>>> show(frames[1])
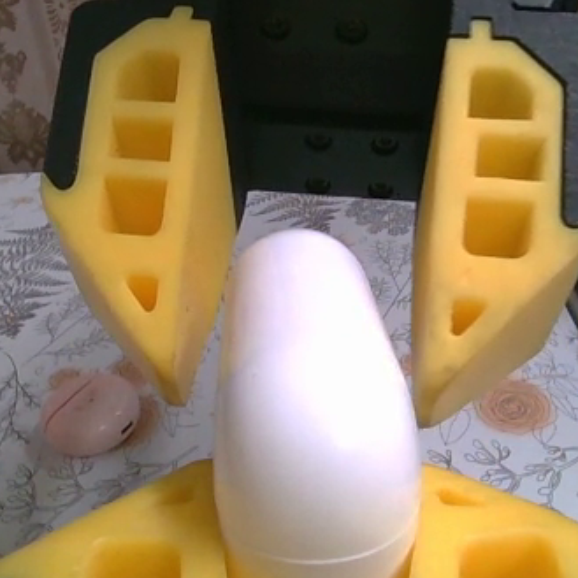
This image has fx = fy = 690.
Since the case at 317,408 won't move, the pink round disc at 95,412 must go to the right in the image to meet it.
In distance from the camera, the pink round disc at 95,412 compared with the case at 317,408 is farther.
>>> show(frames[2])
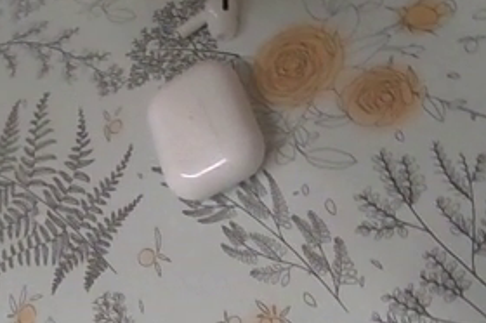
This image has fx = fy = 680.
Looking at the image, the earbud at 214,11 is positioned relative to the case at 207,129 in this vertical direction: up.
